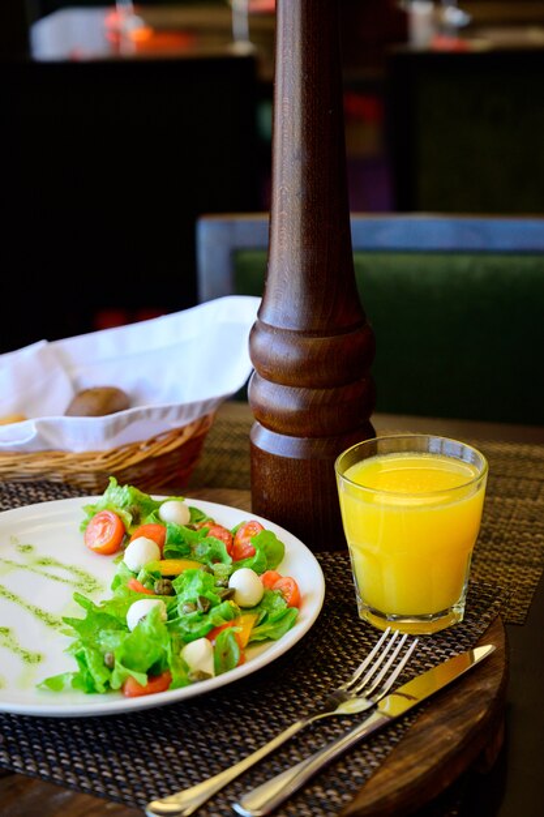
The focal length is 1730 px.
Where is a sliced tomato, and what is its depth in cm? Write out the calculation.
Pixel: (149, 687)
Edges: (123, 691), (171, 679)
Size in pixels = sqrt((171 - 123)**2 + (691 - 679)**2) = 49 px
Real size ~ 2.5 cm
Distance from the camera = focal length * real size / size in pixels = 1730 * 2.5 / 49 = 88.3 cm
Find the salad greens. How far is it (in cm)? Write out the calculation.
Pixel: (178, 597)
Edges: (39, 685), (279, 542)
Size in pixels = sqrt((279 - 39)**2 + (685 - 542)**2) = 279 px
Real size ~ 14.8 cm
Distance from the camera = focal length * real size / size in pixels = 1730 * 14.8 / 279 = 91.8 cm
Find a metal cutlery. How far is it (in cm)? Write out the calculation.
Pixel: (333, 704)
Edges: (148, 816), (416, 644)
Size in pixels = sqrt((416 - 148)**2 + (816 - 644)**2) = 318 px
Real size ~ 16.3 cm
Distance from the camera = focal length * real size / size in pixels = 1730 * 16.3 / 318 = 88.7 cm
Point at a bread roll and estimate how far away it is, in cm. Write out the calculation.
Pixel: (98, 402)
Edges: (67, 409), (128, 397)
Size in pixels = sqrt((128 - 67)**2 + (409 - 397)**2) = 62 px
Real size ~ 4.6 cm
Distance from the camera = focal length * real size / size in pixels = 1730 * 4.6 / 62 = 128.4 cm
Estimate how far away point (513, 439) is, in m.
1.33
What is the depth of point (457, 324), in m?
1.67
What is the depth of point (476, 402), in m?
1.70
